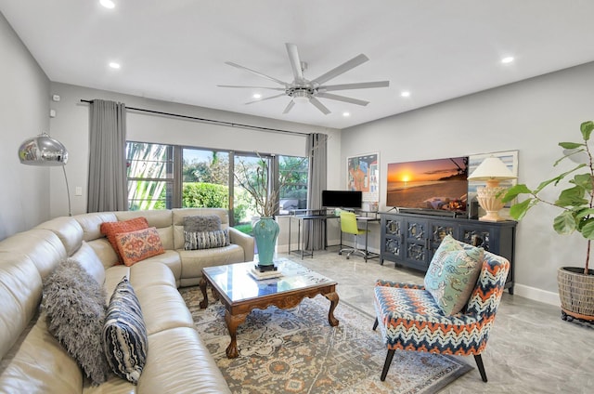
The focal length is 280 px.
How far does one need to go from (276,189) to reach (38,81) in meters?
3.59

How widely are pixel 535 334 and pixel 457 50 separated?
105 inches

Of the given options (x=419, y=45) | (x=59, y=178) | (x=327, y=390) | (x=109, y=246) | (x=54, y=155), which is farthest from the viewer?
(x=59, y=178)

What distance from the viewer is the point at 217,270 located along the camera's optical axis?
2.75 meters

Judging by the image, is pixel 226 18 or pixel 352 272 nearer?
pixel 226 18

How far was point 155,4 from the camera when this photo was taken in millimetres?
2043

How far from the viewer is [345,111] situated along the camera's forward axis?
4.73m

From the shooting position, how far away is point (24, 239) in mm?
1605

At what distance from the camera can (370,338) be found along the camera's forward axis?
229 cm

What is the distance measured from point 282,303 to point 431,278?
1174 millimetres

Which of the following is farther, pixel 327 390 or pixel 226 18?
pixel 226 18

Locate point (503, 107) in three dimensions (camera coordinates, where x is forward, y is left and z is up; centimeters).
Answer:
(347, -260, 113)

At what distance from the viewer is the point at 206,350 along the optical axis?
1.44 meters

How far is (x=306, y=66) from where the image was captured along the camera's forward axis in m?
2.91

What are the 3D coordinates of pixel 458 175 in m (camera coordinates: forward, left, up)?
(3.93, -2.30, 0.31)

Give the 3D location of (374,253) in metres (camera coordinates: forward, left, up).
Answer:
(5.33, -1.50, -1.09)

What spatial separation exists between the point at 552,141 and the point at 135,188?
5449mm

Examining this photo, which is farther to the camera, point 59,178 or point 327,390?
point 59,178

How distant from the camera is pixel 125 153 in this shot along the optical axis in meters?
3.95

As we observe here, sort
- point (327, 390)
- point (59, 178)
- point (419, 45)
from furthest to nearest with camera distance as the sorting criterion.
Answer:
point (59, 178), point (419, 45), point (327, 390)

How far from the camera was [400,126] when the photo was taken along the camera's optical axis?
4844 millimetres

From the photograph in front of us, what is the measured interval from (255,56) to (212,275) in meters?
2.22

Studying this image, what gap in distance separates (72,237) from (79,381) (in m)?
1.57
